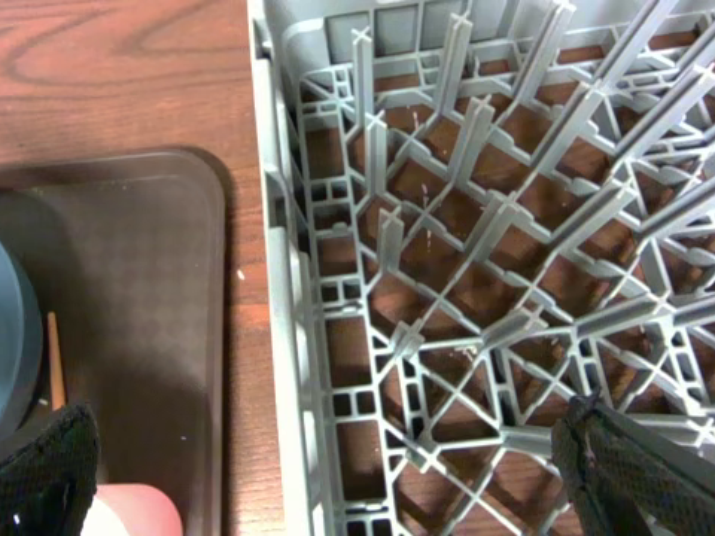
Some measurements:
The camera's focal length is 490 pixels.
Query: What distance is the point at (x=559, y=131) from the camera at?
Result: Around 0.274 meters
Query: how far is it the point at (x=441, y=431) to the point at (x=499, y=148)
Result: Around 0.182 meters
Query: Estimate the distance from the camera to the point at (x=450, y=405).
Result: Around 0.278 meters
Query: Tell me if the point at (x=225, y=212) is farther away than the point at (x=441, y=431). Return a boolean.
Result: True
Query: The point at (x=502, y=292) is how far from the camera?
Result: Around 0.300 meters
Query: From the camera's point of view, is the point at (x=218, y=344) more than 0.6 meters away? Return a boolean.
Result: False
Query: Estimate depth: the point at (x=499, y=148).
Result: Around 0.322 meters
